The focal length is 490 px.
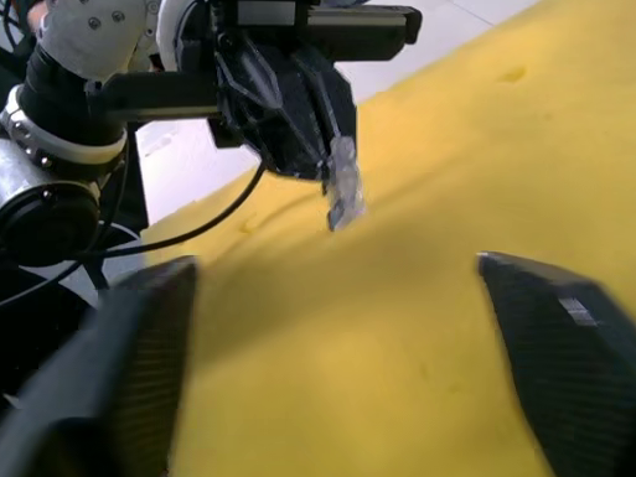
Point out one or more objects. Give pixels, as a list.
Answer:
- tiny clear fuse (344, 183)

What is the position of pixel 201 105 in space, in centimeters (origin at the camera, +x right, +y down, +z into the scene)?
(-4.1, -4.6, 16.6)

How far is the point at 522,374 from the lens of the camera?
8.9 centimetres

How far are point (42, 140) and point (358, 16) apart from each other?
0.195m

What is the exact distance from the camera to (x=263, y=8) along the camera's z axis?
0.526 ft

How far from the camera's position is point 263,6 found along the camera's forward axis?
0.160 meters

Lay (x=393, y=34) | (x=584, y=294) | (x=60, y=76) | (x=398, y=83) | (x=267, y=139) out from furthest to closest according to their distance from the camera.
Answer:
(x=398, y=83)
(x=60, y=76)
(x=393, y=34)
(x=267, y=139)
(x=584, y=294)

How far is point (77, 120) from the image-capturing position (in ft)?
0.859

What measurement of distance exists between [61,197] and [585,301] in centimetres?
27.8

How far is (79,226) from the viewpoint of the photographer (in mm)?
295

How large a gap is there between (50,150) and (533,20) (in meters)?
0.415

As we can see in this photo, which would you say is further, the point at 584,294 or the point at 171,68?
the point at 171,68

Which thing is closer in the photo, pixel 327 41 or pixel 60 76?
pixel 327 41

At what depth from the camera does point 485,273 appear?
0.344 ft

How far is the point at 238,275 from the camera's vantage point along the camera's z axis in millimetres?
374

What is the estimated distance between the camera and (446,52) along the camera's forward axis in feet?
1.499

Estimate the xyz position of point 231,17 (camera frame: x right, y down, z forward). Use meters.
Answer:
(-0.029, -0.074, 0.159)

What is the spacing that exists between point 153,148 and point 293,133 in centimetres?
46.8
